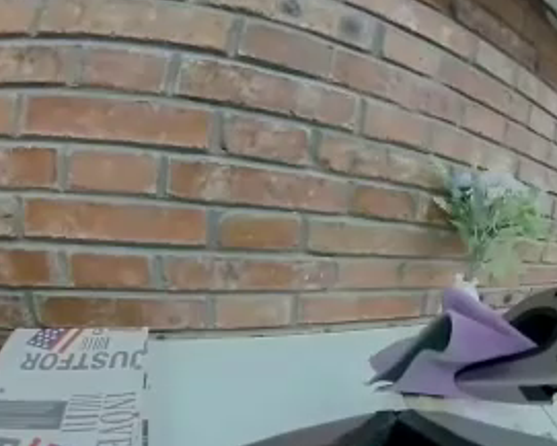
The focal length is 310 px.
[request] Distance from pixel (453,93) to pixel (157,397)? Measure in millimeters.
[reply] 590 mm
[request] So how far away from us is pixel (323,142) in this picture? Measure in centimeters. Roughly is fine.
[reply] 42 cm
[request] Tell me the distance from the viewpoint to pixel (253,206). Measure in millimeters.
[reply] 420 mm
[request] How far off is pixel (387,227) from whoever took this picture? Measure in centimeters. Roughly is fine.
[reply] 46 cm
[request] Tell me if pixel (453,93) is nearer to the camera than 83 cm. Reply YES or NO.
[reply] YES
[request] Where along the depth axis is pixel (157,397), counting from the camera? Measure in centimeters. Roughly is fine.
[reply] 31 cm
